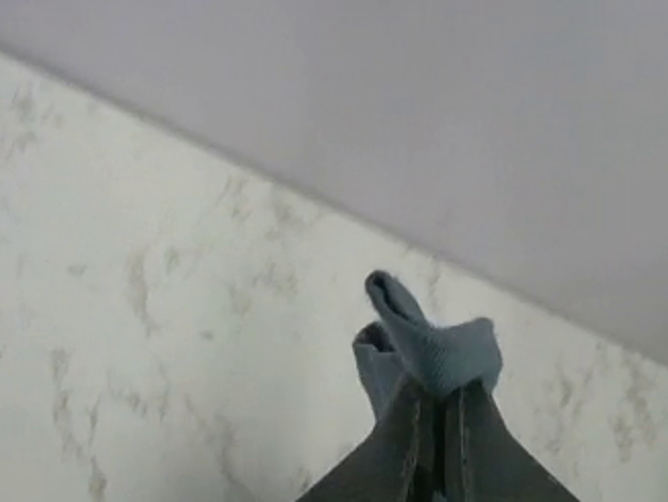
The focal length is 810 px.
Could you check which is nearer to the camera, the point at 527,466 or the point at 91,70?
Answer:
The point at 527,466
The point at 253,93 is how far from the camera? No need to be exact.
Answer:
Roughly 69 cm
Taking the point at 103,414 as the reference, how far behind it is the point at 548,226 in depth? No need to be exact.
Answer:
Roughly 13 cm
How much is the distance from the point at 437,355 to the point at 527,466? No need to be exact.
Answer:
Roughly 5 cm
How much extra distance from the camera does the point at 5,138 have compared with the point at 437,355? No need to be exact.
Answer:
Roughly 54 cm
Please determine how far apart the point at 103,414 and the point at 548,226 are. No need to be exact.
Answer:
Roughly 41 cm
